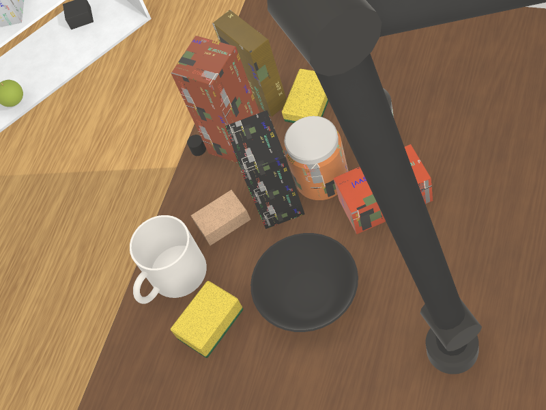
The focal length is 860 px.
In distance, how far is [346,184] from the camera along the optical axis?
1.265 meters

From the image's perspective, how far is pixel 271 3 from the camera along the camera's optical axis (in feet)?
1.834

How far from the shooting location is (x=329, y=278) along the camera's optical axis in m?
1.262

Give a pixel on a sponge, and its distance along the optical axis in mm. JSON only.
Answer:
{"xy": [207, 318], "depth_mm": 1231}

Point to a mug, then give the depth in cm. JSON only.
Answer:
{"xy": [162, 251], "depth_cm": 134.1}

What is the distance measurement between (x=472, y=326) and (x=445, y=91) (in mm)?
480

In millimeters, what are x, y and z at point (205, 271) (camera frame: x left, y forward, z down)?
(103, 1313, 102)

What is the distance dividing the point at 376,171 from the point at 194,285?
0.642 meters

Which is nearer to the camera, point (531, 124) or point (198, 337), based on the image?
point (198, 337)

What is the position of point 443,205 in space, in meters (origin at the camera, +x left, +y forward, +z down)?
(-0.257, 1.291, 0.001)

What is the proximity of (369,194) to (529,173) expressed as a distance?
252mm

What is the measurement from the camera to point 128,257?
2.219 meters

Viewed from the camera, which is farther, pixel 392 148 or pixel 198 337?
pixel 198 337

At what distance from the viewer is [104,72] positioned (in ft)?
8.429

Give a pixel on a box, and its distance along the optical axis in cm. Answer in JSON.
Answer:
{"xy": [265, 169], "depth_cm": 120.3}

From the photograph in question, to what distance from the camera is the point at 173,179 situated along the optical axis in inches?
55.73

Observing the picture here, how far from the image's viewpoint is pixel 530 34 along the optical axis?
141.9cm

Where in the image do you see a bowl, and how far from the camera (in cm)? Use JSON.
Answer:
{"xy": [304, 282], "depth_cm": 126.7}

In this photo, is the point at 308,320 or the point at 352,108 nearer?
the point at 352,108

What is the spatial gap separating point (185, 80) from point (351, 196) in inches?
11.60

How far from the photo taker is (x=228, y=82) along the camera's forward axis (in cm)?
126.5
